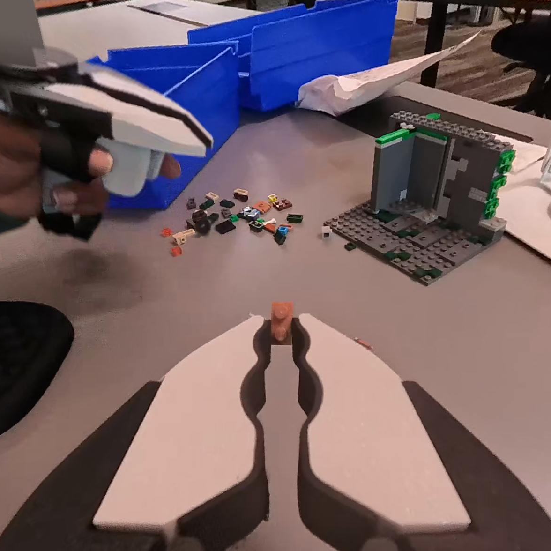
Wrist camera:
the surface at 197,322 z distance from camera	29.7 centimeters.
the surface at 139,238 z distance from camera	40.8 centimeters.
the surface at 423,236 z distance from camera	34.3 centimeters.
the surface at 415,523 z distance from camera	5.7 centimeters.
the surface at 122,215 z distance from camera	45.3 centimeters.
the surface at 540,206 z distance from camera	36.8 centimeters.
